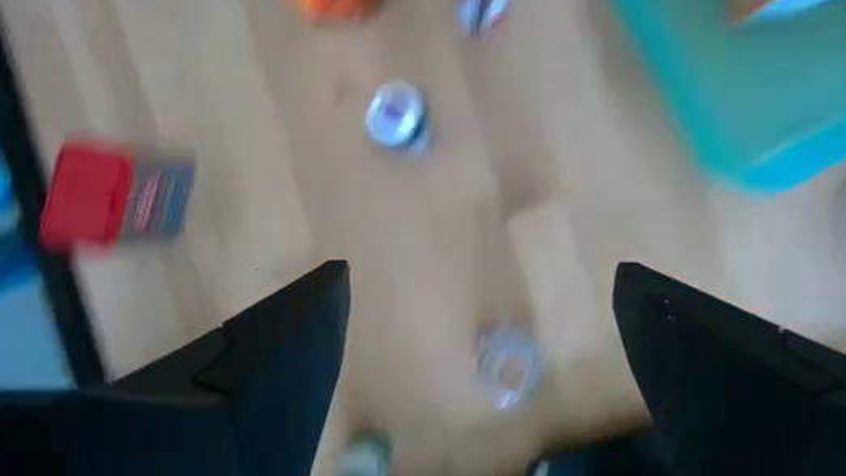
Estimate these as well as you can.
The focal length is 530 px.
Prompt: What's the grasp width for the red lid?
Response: 1.9 inches

